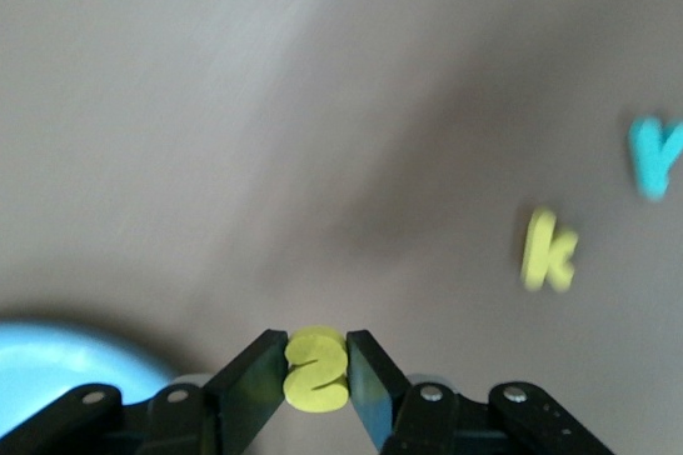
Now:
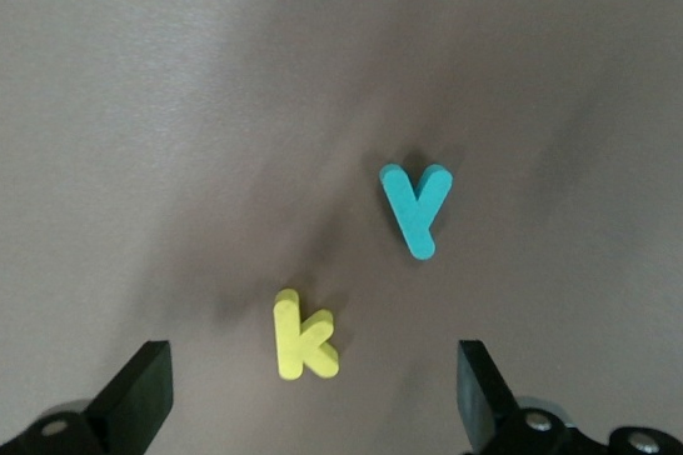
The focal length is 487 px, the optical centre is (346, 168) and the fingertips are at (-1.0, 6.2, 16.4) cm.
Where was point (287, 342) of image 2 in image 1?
[536, 256]
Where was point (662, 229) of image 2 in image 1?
out of view
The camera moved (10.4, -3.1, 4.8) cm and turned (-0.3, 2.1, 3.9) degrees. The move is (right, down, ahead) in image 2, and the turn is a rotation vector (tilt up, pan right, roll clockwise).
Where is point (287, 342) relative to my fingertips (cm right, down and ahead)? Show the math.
Same point in image 1: (536, 256)
Lens distortion: small
With the camera's turn undone = (536, 256) rotated by (0.3, -2.1, -3.9) degrees = (521, 240)
Parallax in x = 521 - 287 = 234 px
Pixels from centre = 521 - 346 = 175 px
Depth = (focal length * move right - pixels from centre * move ahead) / parallax = (487 * 10.4 - 175 * 4.8) / 234 = (5064.8 - 840) / 234 = 4224.8 / 234 = 18.1 cm
Right of the camera = (x - centre x) * depth / focal length = (287 - 346) * 18.1 / 487 = -2.2 cm
Down from the camera = (y - centre y) * depth / focal length = (342 - 168) * 18.1 / 487 = 6.5 cm
Offset = (right, down, depth) - fingertips = (-2.2, 6.5, 18.1) - (-1.0, 6.2, 16.4) = (-1.2, 0.3, 1.7) cm
Is that point where the fingertips would close? no
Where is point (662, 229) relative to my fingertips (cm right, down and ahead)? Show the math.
Same point in image 1: out of view, so can't triangulate
Estimated depth ~ 17.7 cm
Right of the camera = (x - centre x) * depth / focal length = (662 - 346) * 17.7 / 487 = 11.5 cm
Down from the camera = (y - centre y) * depth / focal length = (229 - 168) * 17.7 / 487 = 2.2 cm
Offset = (right, down, depth) - fingertips = (11.5, 2.2, 17.7) - (-1.0, 6.2, 16.4) = (12.5, -4.0, 1.3) cm
Is that point where the fingertips would close? no
